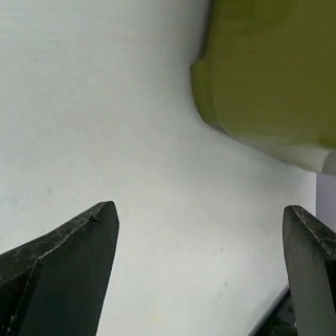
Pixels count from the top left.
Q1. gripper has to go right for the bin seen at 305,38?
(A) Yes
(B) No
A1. (A) Yes

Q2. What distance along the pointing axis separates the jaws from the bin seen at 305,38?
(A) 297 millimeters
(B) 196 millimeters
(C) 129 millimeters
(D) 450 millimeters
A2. (B) 196 millimeters

